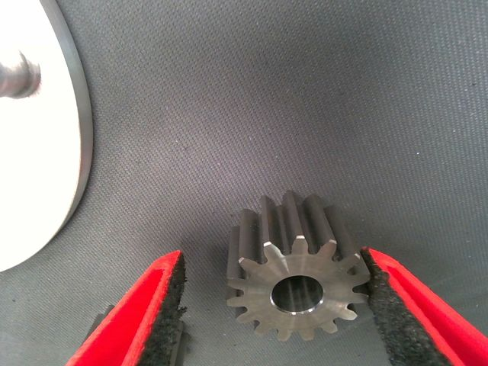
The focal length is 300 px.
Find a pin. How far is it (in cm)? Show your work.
Pixel: (19, 72)
Edge pixels: (20, 51), (20, 97)
Span in the image = 97 - 51 = 46 px
True span: about 1.1 cm
Depth = focal length * true span / span in the image = 300 * 1.1 / 46 = 7.2 cm
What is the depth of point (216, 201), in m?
0.098
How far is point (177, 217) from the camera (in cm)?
10.1
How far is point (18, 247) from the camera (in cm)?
10.1
